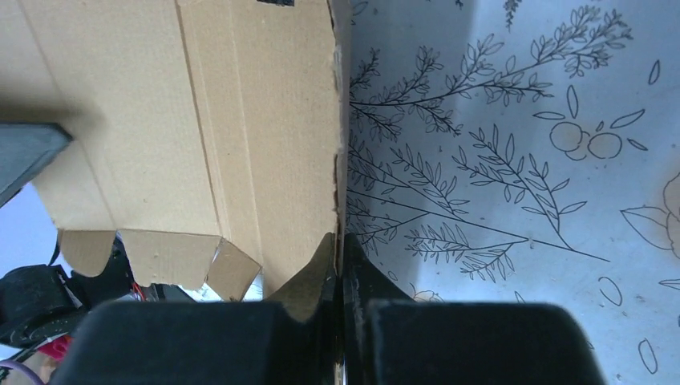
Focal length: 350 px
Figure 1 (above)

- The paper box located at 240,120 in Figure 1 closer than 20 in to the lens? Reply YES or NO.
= YES
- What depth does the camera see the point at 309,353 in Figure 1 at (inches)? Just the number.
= 2.0
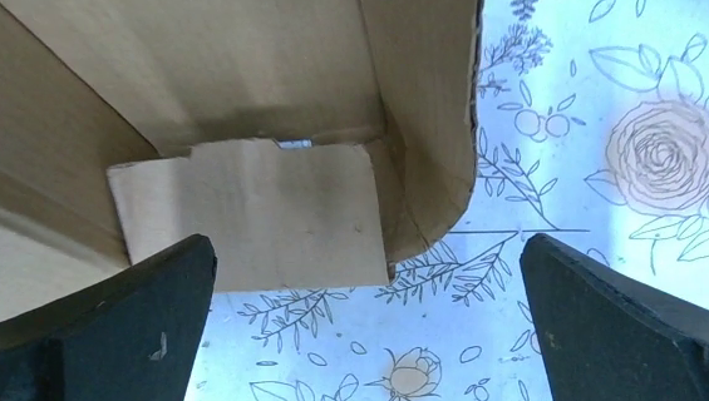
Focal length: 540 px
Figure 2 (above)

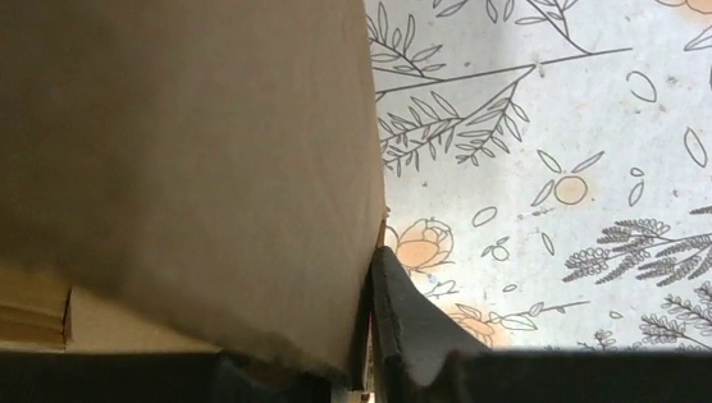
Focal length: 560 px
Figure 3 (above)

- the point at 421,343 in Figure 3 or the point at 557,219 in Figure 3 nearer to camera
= point at 421,343 in Figure 3
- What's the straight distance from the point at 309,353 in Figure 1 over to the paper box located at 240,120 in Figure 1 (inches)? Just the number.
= 5.6
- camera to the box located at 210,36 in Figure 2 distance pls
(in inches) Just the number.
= 5.7
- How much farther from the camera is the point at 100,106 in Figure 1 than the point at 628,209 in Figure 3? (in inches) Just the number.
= 1.1
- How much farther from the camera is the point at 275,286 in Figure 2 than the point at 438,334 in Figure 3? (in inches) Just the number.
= 3.9
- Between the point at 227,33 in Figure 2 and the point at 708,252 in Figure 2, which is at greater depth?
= point at 708,252 in Figure 2
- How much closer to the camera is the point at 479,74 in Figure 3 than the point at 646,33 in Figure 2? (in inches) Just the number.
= 1.6
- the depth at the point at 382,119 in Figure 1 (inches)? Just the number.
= 5.9
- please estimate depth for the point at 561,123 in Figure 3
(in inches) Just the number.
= 5.9
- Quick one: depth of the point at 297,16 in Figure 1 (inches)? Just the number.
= 5.6
